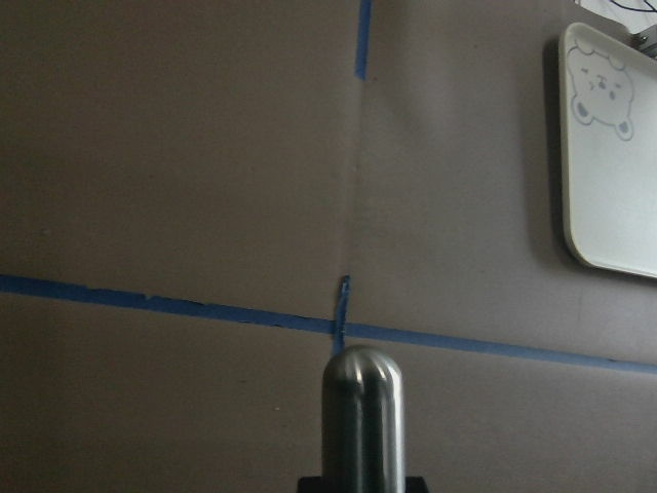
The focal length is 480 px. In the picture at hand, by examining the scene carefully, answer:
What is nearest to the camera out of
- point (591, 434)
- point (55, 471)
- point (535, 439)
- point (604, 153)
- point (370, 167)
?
point (55, 471)

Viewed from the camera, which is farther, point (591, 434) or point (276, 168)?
point (591, 434)

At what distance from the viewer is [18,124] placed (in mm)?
246

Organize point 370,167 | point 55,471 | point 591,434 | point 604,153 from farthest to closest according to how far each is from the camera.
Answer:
point 604,153
point 591,434
point 370,167
point 55,471

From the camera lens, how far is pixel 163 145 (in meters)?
0.269

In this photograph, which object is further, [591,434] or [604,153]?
[604,153]

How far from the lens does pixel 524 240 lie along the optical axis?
351 millimetres

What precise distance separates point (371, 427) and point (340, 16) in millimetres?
279

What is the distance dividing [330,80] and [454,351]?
195 mm

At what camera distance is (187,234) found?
26.7 centimetres

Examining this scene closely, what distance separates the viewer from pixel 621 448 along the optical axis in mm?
361

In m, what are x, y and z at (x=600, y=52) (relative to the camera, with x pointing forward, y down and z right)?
(0.435, -0.180, 0.248)

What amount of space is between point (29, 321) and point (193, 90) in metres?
0.152

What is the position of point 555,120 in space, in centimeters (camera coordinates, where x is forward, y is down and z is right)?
(38.3, -10.3, 18.2)

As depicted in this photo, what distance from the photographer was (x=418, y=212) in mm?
319

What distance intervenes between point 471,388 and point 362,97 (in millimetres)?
206

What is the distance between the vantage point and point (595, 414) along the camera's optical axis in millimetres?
363

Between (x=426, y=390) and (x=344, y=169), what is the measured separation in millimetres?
150

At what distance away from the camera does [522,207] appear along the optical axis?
0.353m

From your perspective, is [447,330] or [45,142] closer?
[45,142]

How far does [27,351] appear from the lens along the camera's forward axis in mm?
234

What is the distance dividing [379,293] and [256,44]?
0.172 m

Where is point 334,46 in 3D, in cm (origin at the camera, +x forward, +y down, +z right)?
(31.1, -13.2, 0.3)
